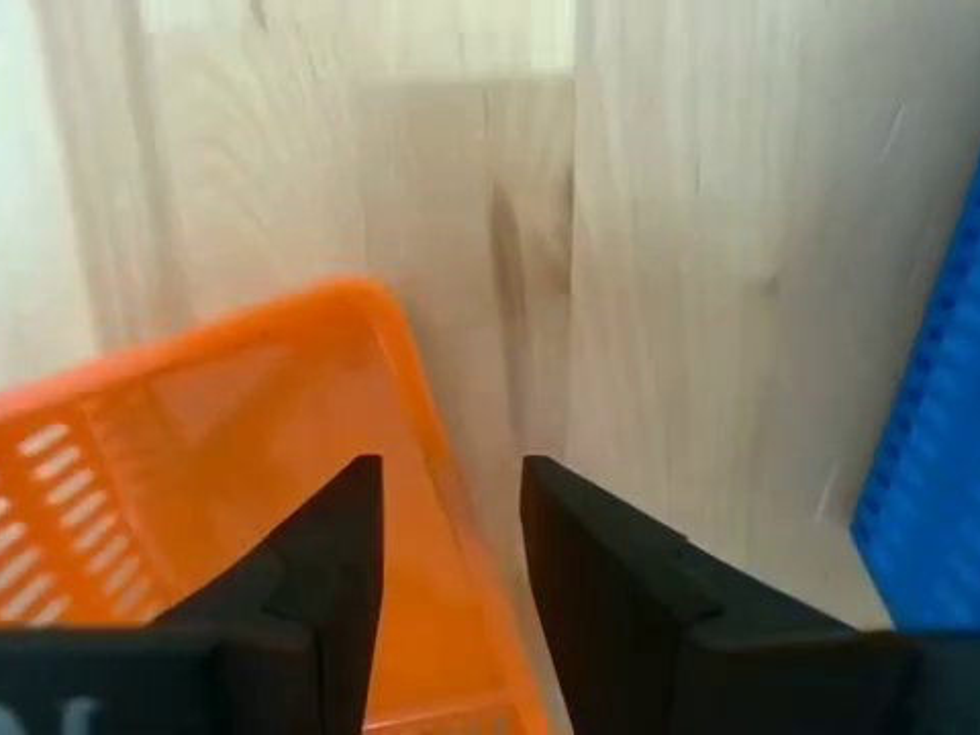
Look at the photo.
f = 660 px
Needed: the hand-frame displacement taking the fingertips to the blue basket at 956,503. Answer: 9.5 centimetres to the right, 1.1 centimetres down, 1.2 centimetres forward
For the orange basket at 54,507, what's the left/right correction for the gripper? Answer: 9.1 centimetres to the left
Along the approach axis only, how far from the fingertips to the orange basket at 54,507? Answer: around 3.6 centimetres
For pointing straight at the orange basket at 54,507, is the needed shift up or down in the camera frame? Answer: down
